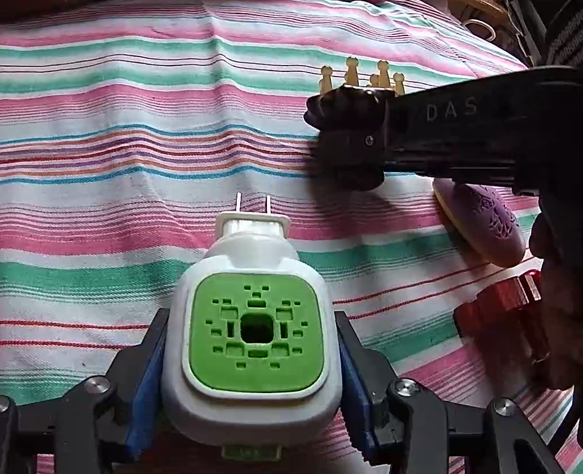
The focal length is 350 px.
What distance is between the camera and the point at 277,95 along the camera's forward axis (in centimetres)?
21.7

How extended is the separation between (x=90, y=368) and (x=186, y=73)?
0.184m

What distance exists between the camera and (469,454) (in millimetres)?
68

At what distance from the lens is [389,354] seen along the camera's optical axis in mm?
143

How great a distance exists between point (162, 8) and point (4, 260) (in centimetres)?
25.5

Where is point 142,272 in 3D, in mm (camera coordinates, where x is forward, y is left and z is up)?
(127, 57, -14)

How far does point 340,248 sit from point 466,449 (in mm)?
111

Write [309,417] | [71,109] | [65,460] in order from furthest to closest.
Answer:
1. [71,109]
2. [309,417]
3. [65,460]

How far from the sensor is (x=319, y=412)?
0.083 meters

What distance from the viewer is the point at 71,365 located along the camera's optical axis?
0.322 ft

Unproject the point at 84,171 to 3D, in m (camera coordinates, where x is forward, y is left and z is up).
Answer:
(0.143, 0.098, 0.031)

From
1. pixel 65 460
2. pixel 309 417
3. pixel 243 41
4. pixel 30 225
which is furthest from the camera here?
pixel 243 41

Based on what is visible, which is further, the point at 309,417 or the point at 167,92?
the point at 167,92

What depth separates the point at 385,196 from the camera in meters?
0.195

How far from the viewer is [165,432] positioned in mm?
99

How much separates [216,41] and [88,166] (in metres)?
0.147

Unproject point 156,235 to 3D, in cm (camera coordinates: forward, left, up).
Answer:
(13.7, 5.6, 0.0)

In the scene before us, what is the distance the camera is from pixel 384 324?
15.0cm

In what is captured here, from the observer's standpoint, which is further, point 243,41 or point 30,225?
point 243,41

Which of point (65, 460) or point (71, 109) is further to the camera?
point (71, 109)

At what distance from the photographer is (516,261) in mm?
179

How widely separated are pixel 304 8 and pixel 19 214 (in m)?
0.332

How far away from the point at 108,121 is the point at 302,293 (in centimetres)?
14.1
